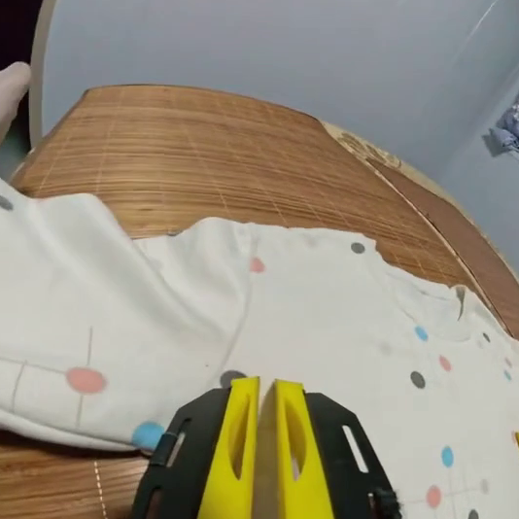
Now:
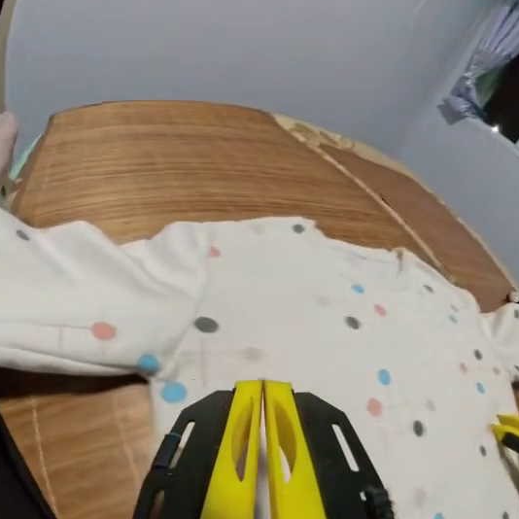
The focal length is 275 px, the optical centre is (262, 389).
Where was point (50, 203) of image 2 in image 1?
[59, 177]
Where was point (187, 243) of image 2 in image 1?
[223, 248]
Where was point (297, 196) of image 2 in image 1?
[350, 209]
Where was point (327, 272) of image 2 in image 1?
[389, 309]
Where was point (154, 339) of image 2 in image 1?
[164, 401]
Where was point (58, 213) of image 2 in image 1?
[67, 188]
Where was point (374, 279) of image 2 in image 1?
[437, 322]
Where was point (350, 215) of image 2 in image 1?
[406, 240]
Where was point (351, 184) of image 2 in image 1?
[403, 204]
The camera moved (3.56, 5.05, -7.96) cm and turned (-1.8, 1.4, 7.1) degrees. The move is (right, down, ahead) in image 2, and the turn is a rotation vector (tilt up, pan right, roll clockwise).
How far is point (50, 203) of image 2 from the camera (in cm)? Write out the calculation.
In image 1: (59, 177)
Lens distortion: too large to triangulate
Depth by eye ≈ 28.8 cm
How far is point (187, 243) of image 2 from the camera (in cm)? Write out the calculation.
In image 1: (223, 248)
Lens distortion: too large to triangulate
Depth by eye ≈ 29.9 cm
